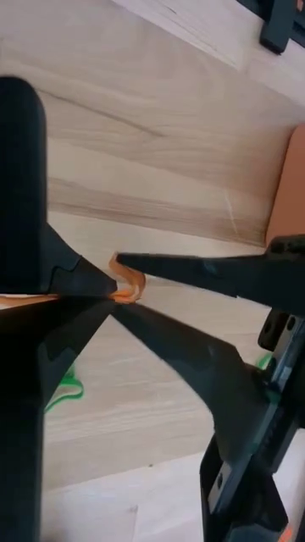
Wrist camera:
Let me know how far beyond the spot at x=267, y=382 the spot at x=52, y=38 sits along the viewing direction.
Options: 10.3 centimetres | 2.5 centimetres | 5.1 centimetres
5.1 centimetres

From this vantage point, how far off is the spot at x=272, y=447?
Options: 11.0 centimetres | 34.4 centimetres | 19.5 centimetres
11.0 centimetres

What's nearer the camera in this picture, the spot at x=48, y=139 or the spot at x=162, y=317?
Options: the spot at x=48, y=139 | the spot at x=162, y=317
the spot at x=162, y=317

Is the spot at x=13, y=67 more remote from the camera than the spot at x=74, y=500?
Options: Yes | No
No

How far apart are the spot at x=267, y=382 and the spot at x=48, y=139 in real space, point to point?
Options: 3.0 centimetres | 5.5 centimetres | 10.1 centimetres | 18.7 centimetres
18.7 centimetres

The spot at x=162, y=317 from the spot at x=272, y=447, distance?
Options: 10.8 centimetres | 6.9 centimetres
6.9 centimetres

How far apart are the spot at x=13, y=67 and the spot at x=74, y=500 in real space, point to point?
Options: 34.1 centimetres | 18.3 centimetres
34.1 centimetres

